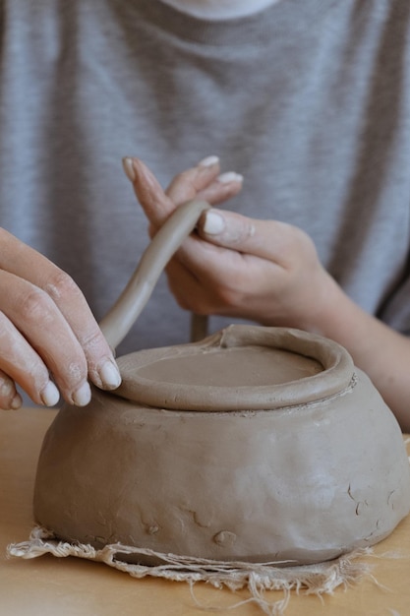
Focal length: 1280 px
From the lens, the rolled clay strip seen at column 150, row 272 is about 738 millimetres away.
